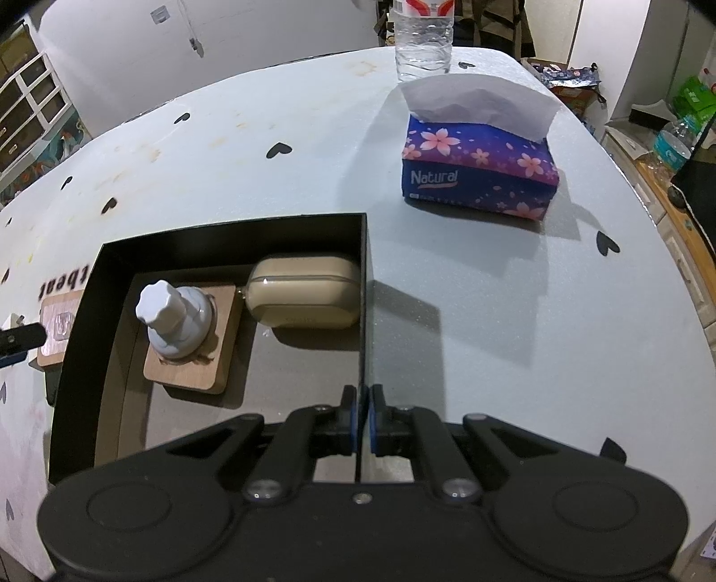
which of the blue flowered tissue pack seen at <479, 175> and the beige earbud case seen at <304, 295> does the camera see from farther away the blue flowered tissue pack
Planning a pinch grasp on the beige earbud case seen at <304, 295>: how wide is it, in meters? 0.041 meters
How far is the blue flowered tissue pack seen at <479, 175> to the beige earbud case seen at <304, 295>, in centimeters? 14.1 centimeters
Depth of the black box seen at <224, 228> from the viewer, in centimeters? 16.9 centimeters
